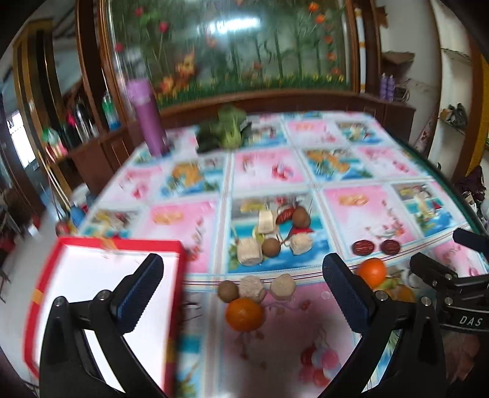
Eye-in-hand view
### For a product photo, which of the purple flask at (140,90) or the brown fruit at (270,246) would fit in the smaller light tent?
the brown fruit

### Someone named the side of the purple flask that the brown fruit at (270,246) is on and got it right. Which side did they name, left or right?
right

### Moving a pointer rightward across the image, is the brown fruit at (270,246) reached after the purple flask?
yes

### If you wanted to hide one of these under the other, which would go on top, the brown fruit at (270,246) or the purple flask?
the purple flask

### Suppose the purple flask and the brown fruit at (270,246) traded spots. Would the purple flask then be farther from the camera than the brown fruit at (270,246)?
no

### Rejecting the object shown higher in the frame, which of the brown fruit at (270,246) or the purple flask would be chosen?
the brown fruit

